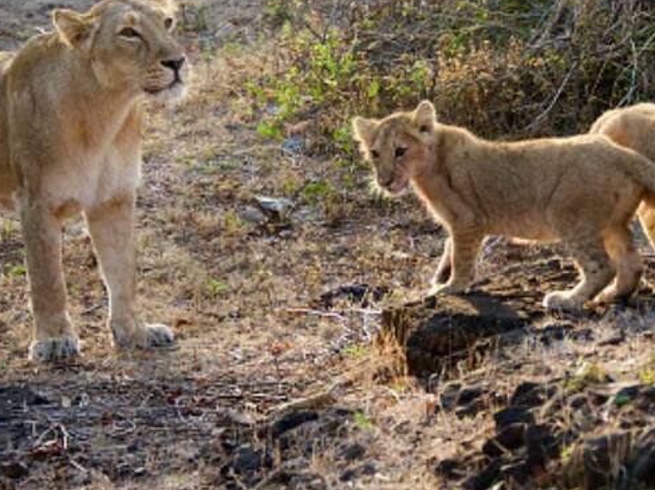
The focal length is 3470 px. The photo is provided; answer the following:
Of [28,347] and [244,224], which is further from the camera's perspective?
[244,224]

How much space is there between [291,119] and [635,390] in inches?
460

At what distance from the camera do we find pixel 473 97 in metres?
21.9

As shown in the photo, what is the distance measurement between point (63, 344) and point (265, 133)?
679cm

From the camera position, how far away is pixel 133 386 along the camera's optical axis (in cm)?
1570

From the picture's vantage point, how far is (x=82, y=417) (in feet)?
48.8

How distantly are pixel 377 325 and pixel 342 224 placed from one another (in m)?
4.26

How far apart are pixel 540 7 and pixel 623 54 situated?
145cm

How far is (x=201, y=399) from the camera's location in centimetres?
1531

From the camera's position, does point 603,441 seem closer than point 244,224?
Yes

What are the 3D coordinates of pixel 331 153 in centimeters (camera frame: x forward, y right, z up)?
(2268, 3, 60)

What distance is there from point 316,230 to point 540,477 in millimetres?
8868

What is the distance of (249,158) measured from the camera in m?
23.0

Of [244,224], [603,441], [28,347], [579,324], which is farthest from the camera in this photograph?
[244,224]

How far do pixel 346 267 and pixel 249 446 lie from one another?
5740mm

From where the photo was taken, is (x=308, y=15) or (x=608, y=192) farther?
(x=308, y=15)

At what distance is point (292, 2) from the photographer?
1095 inches

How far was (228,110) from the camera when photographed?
2489cm

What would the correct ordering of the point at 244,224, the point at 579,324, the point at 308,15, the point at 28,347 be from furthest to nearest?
the point at 308,15 → the point at 244,224 → the point at 28,347 → the point at 579,324

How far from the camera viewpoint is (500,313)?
14672 mm

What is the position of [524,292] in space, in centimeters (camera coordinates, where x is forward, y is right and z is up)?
(1565, 89, -21)

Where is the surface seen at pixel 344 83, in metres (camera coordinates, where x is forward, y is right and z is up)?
(23.14, 0.12, 1.08)

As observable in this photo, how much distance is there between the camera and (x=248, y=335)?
17227 mm
